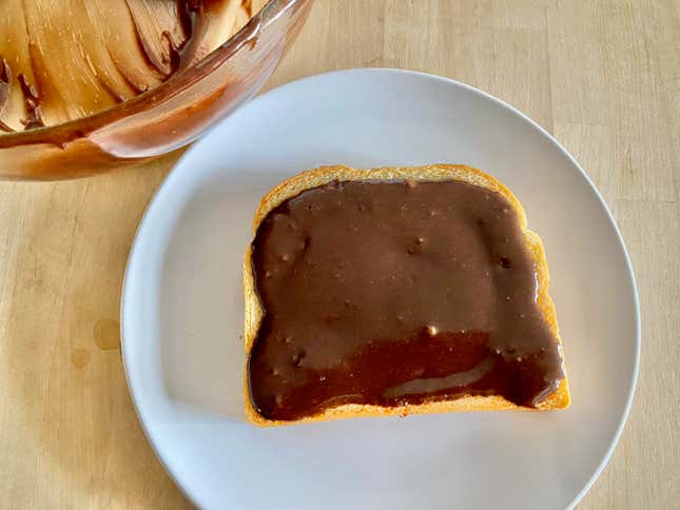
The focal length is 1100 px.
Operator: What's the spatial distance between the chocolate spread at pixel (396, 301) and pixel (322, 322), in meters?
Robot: 0.030 meters
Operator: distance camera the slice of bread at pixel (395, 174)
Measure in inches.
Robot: 17.7 inches
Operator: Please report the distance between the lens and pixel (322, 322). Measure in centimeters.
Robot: 42.1 centimeters
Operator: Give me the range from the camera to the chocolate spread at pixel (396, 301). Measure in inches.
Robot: 16.6 inches
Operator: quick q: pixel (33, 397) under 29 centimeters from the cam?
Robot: No
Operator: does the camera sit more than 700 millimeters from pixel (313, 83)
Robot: No
